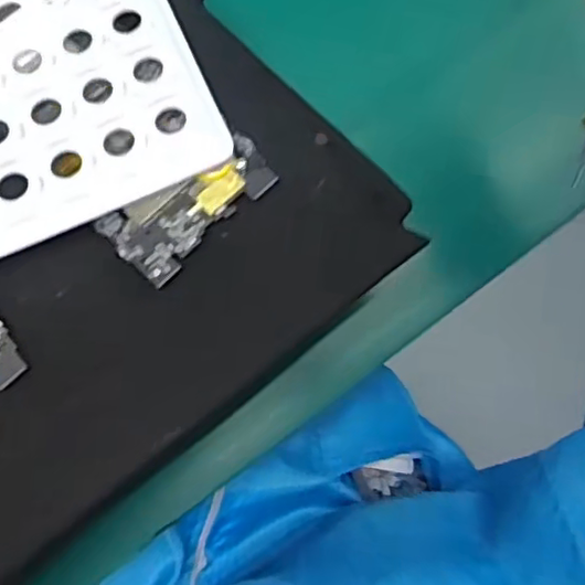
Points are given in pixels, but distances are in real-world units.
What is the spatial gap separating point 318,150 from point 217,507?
0.869 ft

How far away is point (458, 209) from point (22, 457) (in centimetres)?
31.4

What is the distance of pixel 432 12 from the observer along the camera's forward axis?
43.9cm

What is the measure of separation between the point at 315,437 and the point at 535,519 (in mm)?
218

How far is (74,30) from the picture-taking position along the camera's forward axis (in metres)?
0.311

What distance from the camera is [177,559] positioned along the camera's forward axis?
43.9 centimetres

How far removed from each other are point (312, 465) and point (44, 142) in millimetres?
295

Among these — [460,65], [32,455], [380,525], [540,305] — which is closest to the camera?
[32,455]

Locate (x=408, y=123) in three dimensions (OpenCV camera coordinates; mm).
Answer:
(82, -118, 470)

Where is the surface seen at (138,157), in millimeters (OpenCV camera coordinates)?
(-64, -58, 292)

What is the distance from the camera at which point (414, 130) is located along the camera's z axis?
0.470m

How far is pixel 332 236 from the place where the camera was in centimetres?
30.2

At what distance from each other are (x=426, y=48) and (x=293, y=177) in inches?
8.09

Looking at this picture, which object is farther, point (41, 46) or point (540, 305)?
point (540, 305)

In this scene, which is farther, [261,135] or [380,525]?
[380,525]

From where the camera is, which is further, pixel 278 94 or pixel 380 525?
pixel 380 525

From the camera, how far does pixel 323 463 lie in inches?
19.40

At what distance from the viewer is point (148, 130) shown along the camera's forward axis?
0.966 feet

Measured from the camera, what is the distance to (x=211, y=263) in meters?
0.295

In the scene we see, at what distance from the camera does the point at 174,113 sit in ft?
0.968

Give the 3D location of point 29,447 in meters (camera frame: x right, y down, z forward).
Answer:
(-0.106, 0.062, 0.287)

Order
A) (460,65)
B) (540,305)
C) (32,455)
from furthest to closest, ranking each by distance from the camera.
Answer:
(540,305) > (460,65) > (32,455)

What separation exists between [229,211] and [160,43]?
8.3 cm
